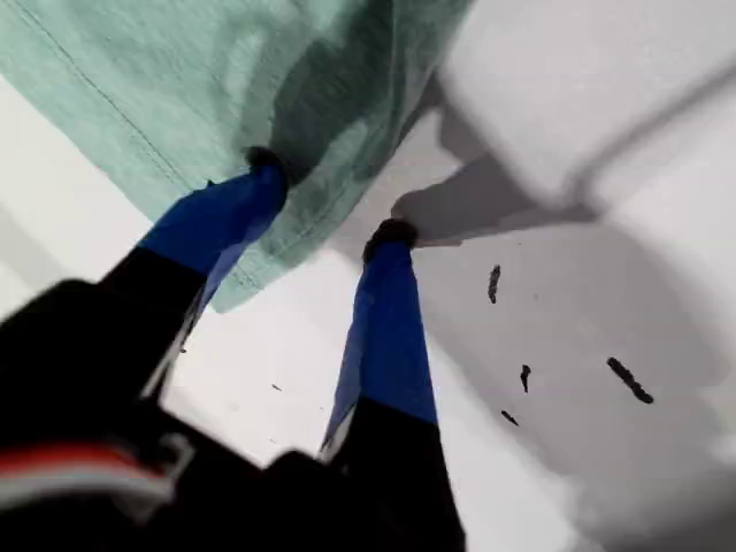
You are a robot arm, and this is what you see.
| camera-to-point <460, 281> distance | 16.1 centimetres |
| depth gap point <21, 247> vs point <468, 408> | 4.8 centimetres |
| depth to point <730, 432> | 15.1 centimetres |
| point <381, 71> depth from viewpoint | 13.6 centimetres |
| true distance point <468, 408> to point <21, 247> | 19.4 centimetres |
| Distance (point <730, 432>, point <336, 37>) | 14.4 centimetres |
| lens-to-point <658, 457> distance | 16.8 centimetres |
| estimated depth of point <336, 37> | 13.5 centimetres |
